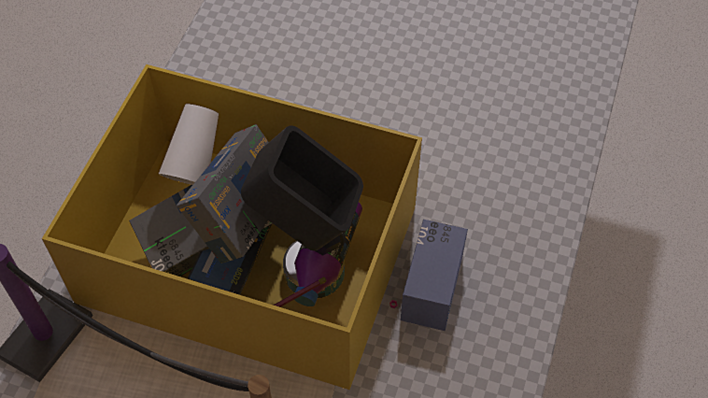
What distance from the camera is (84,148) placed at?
2418 mm

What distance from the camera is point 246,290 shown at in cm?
135.6

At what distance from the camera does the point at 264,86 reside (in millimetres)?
1565

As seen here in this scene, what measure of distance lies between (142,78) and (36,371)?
1.367 feet

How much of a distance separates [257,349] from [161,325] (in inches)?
5.56

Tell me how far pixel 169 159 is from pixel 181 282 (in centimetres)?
18.8

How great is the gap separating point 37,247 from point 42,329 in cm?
103.6

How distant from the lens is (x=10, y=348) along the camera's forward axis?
1292 millimetres

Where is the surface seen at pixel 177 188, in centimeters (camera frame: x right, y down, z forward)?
(-26.2, -1.6, 145.0)

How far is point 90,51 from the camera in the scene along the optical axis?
2594 mm

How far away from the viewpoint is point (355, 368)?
4.181 ft

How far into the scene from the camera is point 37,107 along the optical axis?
2488 mm

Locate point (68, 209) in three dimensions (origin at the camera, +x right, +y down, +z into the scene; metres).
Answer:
(-0.362, 0.014, 1.244)

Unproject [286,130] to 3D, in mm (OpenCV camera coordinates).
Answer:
(-84, -85, 1214)

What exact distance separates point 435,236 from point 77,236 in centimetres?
47.5

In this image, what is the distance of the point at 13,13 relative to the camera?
2670 mm

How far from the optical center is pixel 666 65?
2574mm

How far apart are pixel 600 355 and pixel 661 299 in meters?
0.21
